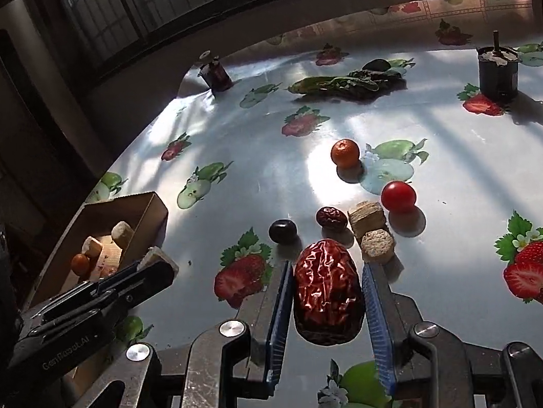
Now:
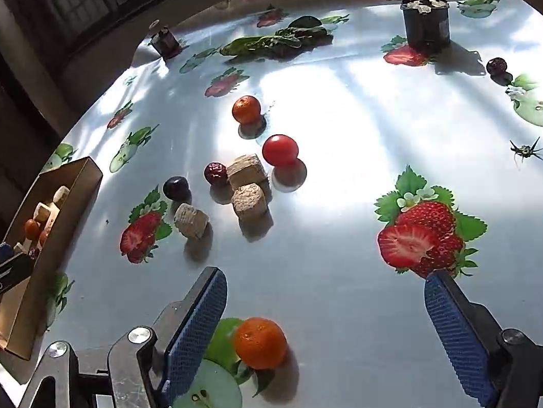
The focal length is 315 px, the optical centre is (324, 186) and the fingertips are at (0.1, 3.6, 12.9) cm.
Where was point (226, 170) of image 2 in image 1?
[346, 215]
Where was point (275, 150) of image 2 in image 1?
[394, 197]
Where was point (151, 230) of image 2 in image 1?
[256, 275]
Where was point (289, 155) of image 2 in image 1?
[408, 202]
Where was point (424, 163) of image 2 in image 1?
[526, 208]
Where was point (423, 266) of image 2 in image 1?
out of view
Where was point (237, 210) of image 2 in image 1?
[369, 256]
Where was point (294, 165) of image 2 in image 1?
[412, 211]
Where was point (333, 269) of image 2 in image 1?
[471, 305]
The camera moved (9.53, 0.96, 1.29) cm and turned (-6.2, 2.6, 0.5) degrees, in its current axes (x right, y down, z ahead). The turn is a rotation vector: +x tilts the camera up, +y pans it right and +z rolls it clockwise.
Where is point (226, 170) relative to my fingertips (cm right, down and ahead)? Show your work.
Same point in image 1: (346, 215)
Lens distortion: small
Without the rotation = (346, 215) rotated by (6.2, -2.6, -0.5) degrees = (332, 181)
Shift in x = 332 - 226 = 106 px
Pixels from centre = 332 - 324 = 8 px
Depth = (focal length * move right - pixels from centre * move ahead) / shift = (315 * 9.53 - 8 * 1.29) / 106 = (3001.95 - 10.32) / 106 = 2991.63 / 106 = 28.2 cm
Right of the camera ~ -9.1 cm
Down from the camera ~ -1.5 cm
From the fingertips = (right, down, depth) - fingertips = (-9.1, -1.5, 28.2) - (0.1, 3.6, 12.9) = (-9.2, -5.1, 15.3) cm
Between the fingers? no
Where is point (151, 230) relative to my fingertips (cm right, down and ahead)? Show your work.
Same point in image 1: (256, 275)
Lens distortion: too large to triangulate
Depth by eye ~ 28.1 cm
Right of the camera ~ -17.4 cm
Down from the camera ~ 4.4 cm
From the fingertips = (right, down, depth) - fingertips = (-17.4, 4.4, 28.1) - (0.1, 3.6, 12.9) = (-17.5, 0.8, 15.2) cm
Between the fingers? no
